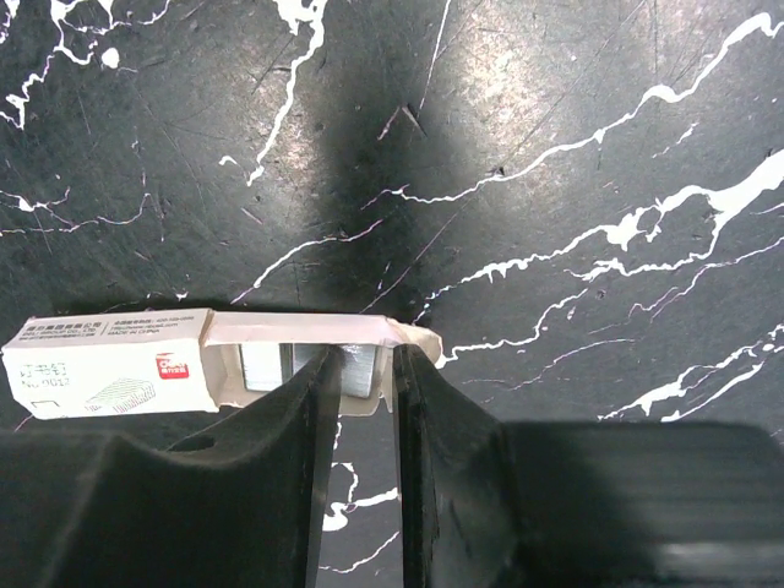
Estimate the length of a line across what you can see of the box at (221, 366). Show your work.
Actual size ~ 2.9 cm
Edges: (221, 312), (222, 404)
Size in the image = sqrt((222 - 221)**2 + (404 - 312)**2) = 92 px
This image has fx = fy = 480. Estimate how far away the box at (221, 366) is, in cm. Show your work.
Distance = focal length * actual size / size in the image = 480 * 2.9 / 92 = 15.1 cm
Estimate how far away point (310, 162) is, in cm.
12.9
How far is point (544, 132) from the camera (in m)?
0.124
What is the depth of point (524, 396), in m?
0.166
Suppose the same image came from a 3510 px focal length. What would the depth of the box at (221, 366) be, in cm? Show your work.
Distance = focal length * actual size / size in the image = 3510 * 2.9 / 92 = 110.6 cm
